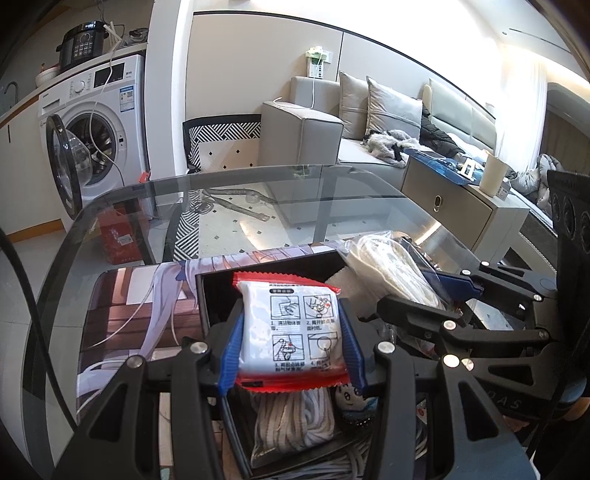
lens-to-black box at (221, 291) distance	5.6 inches
farther item, pixel (294, 144) vs pixel (408, 120)	Pixel (408, 120)
estimated depth of pixel (344, 108)	48.8 inches
range offset pixel (143, 233) behind pixel (221, 432)	6.5 inches
range to the grey sofa at (332, 129)	31.5 inches
